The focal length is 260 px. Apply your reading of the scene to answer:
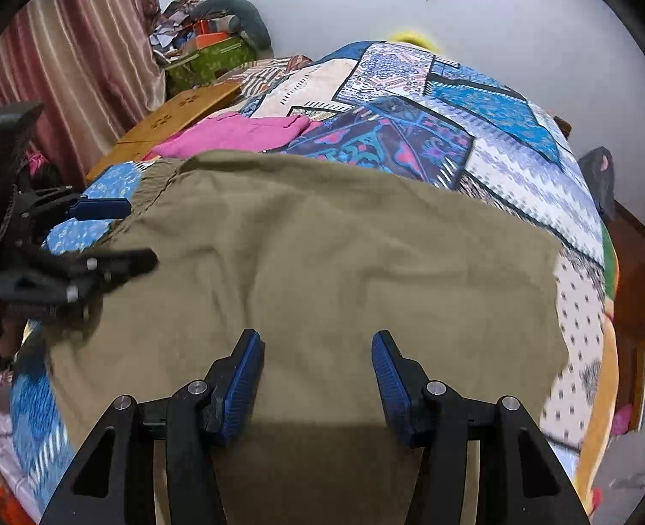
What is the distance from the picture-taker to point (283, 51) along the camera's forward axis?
1.273 m

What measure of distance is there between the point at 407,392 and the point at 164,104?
3.599 feet

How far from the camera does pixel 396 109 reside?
0.273m

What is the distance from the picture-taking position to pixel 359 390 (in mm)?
112

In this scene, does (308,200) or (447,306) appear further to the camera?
(308,200)

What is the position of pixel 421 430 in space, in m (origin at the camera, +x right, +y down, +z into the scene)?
(0.029, 0.047, 0.060)

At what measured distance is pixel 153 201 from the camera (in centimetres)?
18.5

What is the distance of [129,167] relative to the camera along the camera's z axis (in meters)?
0.318

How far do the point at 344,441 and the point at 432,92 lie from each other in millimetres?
565

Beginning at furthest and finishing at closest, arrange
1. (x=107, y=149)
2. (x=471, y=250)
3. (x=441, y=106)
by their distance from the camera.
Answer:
(x=107, y=149)
(x=441, y=106)
(x=471, y=250)

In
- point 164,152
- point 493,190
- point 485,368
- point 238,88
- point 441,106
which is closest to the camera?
point 485,368

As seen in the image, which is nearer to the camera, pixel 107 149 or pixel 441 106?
pixel 441 106

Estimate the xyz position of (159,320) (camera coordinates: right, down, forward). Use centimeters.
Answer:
(-9.6, 3.3, 13.1)

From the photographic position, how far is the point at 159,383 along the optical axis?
109mm

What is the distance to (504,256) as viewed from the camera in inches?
6.39

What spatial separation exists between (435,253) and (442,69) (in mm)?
579

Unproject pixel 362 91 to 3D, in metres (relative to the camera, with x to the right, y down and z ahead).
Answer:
(0.083, -0.350, 0.453)

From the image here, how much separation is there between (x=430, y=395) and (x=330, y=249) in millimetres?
110

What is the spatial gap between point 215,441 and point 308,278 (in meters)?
0.103

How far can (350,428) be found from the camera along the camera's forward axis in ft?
0.330

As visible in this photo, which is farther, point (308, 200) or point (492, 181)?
point (492, 181)

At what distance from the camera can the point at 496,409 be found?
0.061 metres

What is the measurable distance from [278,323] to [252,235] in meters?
0.062
